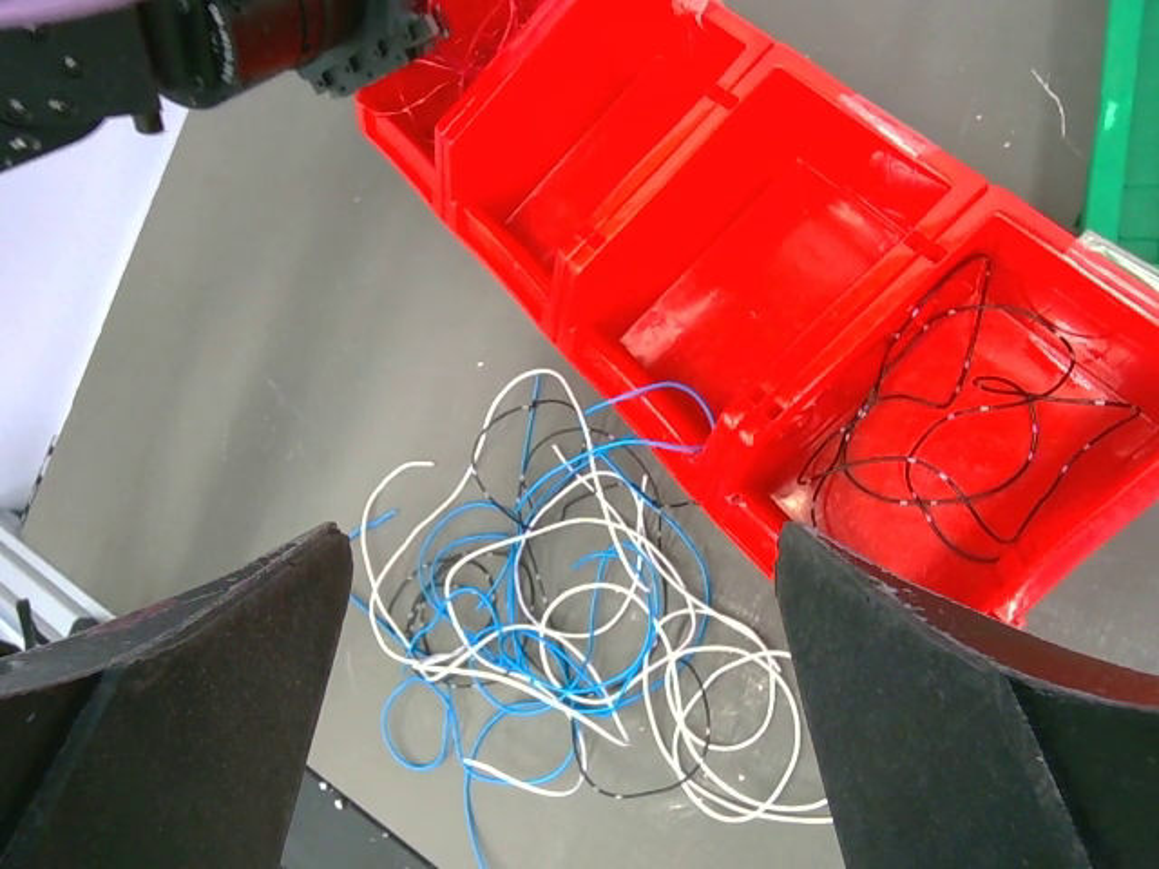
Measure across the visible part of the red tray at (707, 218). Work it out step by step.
Physical size ≈ 17.1 cm
Opposite edges: (659, 437), (883, 114)
Size in pixels = √((883 - 659)² + (437 - 114)²) = 393 px
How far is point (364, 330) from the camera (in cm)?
50.5
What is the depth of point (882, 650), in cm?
9.9
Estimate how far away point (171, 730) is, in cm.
8.1
